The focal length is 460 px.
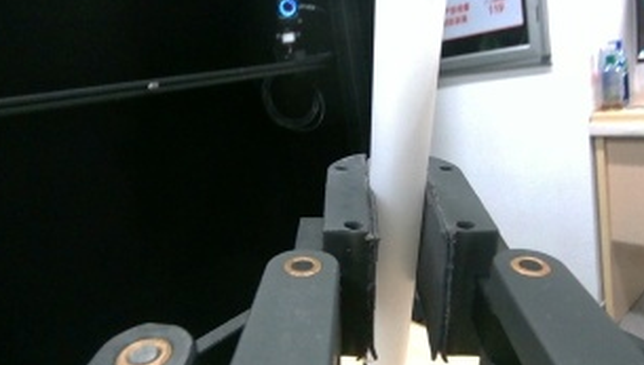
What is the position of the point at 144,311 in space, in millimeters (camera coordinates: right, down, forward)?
(-561, 409, 1508)

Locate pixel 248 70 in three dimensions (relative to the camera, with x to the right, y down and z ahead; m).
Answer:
(-0.243, -0.373, 1.527)

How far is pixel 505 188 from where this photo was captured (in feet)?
5.341

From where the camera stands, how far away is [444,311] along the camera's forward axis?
0.269ft

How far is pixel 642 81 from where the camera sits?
1568mm

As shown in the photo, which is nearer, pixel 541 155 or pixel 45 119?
pixel 45 119

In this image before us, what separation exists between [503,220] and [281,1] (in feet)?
3.745

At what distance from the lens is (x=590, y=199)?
1.397 meters

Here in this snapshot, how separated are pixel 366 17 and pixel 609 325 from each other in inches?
69.07

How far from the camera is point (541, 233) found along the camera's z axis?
61.74 inches

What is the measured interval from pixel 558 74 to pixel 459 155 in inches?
19.23

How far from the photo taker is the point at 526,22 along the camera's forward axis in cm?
140.0

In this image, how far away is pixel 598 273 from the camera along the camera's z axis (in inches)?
56.97

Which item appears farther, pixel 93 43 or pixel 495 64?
pixel 495 64

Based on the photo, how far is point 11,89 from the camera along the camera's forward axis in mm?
1201

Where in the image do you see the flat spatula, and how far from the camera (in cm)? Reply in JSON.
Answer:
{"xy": [402, 123], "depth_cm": 8.7}

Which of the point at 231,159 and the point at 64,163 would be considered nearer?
the point at 64,163

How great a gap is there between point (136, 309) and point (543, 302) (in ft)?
5.227
